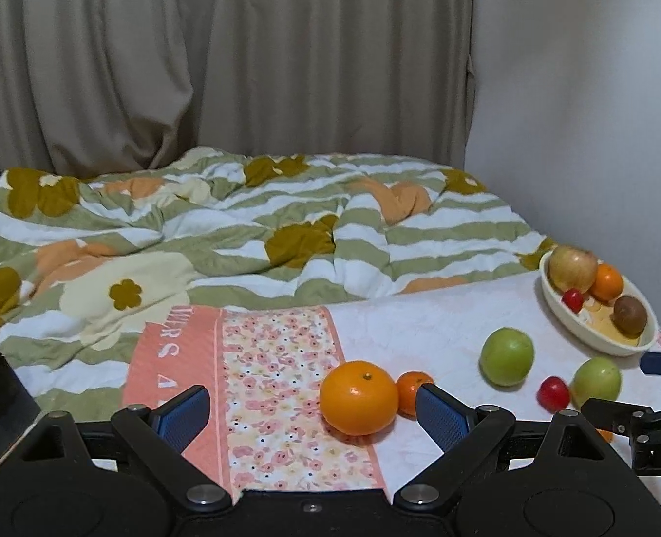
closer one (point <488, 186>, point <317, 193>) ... point <317, 193>
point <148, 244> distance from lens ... 0.796 metres
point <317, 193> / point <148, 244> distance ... 0.483 metres
